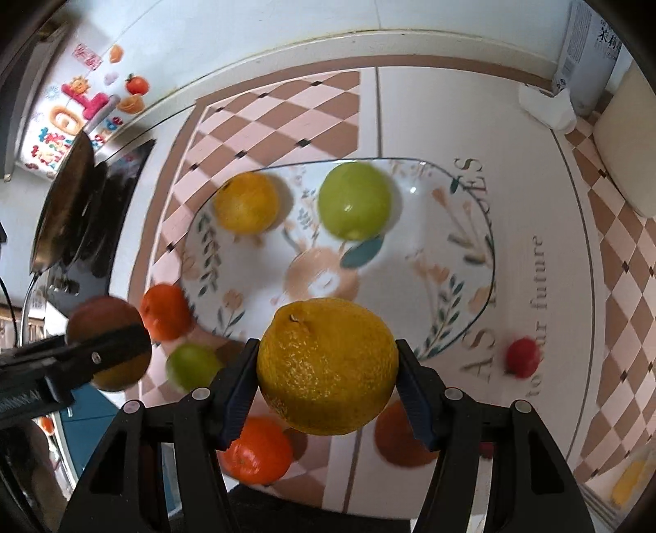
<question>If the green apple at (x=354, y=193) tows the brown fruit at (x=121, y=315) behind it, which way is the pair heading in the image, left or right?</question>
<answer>right</answer>
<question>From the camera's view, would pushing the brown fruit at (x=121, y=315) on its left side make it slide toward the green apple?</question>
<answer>yes</answer>
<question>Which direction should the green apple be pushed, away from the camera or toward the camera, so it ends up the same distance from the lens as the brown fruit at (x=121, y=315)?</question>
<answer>toward the camera</answer>
